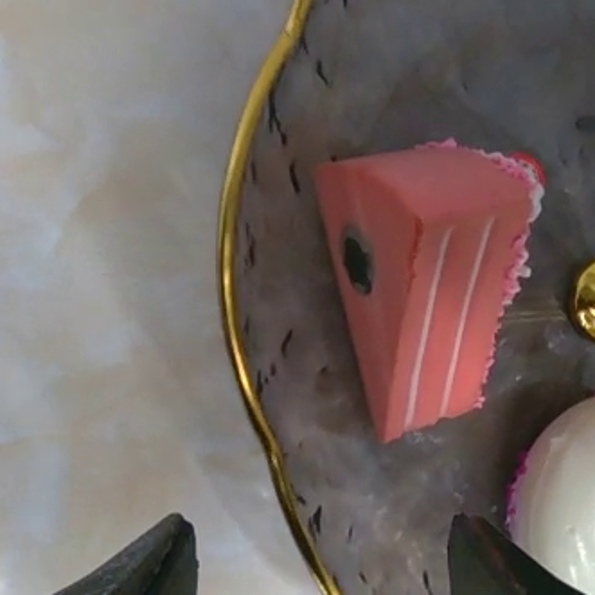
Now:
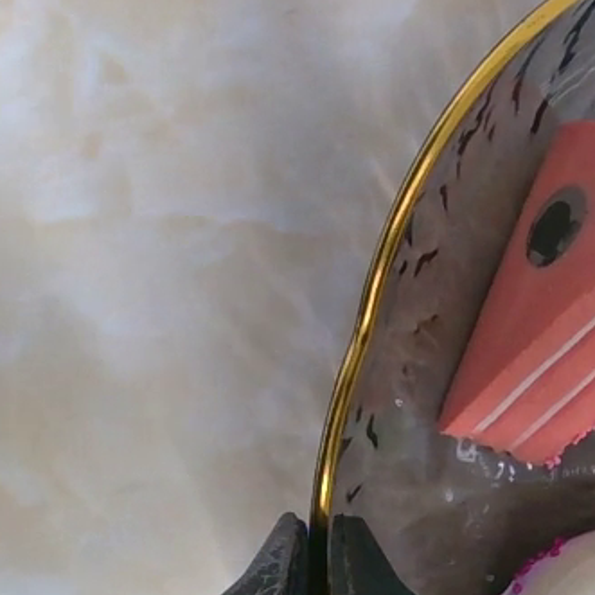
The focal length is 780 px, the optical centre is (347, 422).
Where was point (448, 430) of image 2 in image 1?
moved
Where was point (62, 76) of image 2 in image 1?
out of view
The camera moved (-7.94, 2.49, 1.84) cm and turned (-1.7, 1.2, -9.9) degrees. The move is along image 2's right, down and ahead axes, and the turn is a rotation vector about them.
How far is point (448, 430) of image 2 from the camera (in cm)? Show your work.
In image 1: it moved, so can't triangulate
Depth ≈ 16.3 cm
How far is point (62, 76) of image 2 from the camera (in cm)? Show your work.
In image 1: out of view, so can't triangulate
Depth ≈ 14.1 cm
